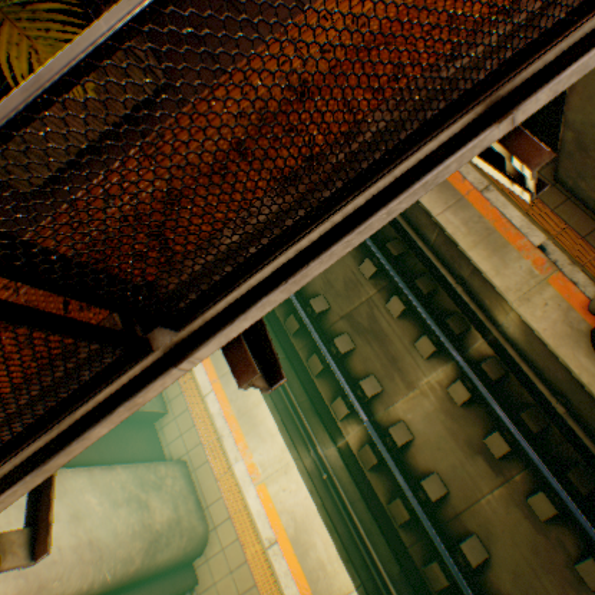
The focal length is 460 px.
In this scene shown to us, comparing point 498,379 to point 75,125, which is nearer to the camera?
point 75,125

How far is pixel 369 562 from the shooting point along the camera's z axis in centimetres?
798

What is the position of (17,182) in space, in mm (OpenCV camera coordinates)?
(-1561, -655, 2561)

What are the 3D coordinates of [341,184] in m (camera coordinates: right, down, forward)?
(0.19, -0.48, 1.87)

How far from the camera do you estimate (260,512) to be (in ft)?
27.0

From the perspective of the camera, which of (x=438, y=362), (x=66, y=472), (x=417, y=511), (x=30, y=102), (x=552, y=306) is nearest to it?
(x=30, y=102)

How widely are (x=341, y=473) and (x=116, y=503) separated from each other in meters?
3.86

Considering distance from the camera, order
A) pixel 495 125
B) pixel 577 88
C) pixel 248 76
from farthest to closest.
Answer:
pixel 577 88 → pixel 248 76 → pixel 495 125

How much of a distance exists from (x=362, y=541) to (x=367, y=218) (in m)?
7.63

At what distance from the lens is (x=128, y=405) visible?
232 cm

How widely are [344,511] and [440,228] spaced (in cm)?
528

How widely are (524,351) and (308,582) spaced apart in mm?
5061

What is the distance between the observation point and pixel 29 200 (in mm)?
2805

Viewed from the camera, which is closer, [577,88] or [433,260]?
[577,88]

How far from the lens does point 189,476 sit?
348 inches

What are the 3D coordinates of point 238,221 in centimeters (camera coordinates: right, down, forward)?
(-27, -36, 212)

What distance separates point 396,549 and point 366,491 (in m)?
1.00

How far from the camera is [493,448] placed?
318 inches

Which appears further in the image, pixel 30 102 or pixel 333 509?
pixel 333 509

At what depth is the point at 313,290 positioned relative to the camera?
10.2m

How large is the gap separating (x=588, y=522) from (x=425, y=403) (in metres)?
2.85

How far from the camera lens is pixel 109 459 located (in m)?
7.98

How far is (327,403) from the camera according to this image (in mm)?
9499
